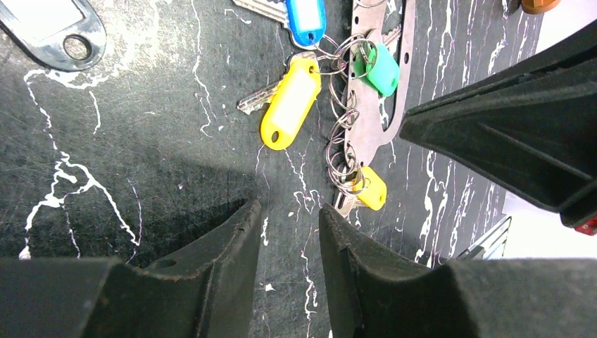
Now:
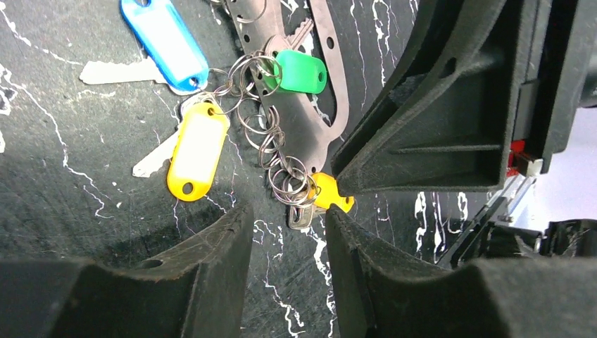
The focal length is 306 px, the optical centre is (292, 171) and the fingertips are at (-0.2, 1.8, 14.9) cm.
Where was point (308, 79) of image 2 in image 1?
[386, 79]
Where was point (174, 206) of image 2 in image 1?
[260, 149]
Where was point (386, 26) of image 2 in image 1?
[446, 56]
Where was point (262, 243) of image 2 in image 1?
[311, 213]
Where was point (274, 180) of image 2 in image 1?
[333, 160]
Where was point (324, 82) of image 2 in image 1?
[393, 88]
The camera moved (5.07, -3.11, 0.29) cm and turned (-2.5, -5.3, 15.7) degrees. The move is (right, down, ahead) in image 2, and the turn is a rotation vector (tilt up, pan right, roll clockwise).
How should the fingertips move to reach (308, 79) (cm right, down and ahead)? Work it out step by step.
In image 1: (386, 79)
Lens distortion: small
Corrected for the turn = (386, 79) rotated by (2.5, 5.3, -15.7) degrees = (387, 34)
Parallax in x = 387 - 308 = 79 px
Pixels from centre = 387 - 292 = 95 px
Depth = (focal length × move right - pixels from centre × move ahead) / parallax = (306 × 5.07 - 95 × 0.29) / 79 = (1551.42 - 27.55) / 79 = 1523.87 / 79 = 19.3 cm
Right of the camera = (x - centre x) × depth / focal length = (308 - 292) × 19.3 / 306 = 1.0 cm
Down from the camera = (y - centre y) × depth / focal length = (79 - 171) × 19.3 / 306 = -5.8 cm
From the fingertips = (right, down, depth) - fingertips = (1.0, -5.8, 19.3) - (-0.2, 1.8, 14.9) = (1.2, -7.6, 4.4) cm
Between the fingers? no
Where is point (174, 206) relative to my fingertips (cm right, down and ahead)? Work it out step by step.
In image 1: (260, 149)
Lens distortion: small
Corrected for the turn = (260, 149) rotated by (2.5, 5.3, -15.7) degrees = (281, 141)
Parallax in x = 281 - 174 = 107 px
Pixels from centre = 281 - 292 = -11 px
Depth = (focal length × move right - pixels from centre × move ahead) / parallax = (306 × 5.07 - (-11) × 0.29) / 107 = (1551.42 - (-3.19)) / 107 = 1554.61 / 107 = 14.5 cm
Right of the camera = (x - centre x) × depth / focal length = (174 - 292) × 14.5 / 306 = -5.6 cm
Down from the camera = (y - centre y) × depth / focal length = (206 - 171) × 14.5 / 306 = 1.7 cm
From the fingertips = (right, down, depth) - fingertips = (-5.6, 1.7, 14.5) - (-0.2, 1.8, 14.9) = (-5.4, -0.1, -0.4) cm
Between the fingers? no
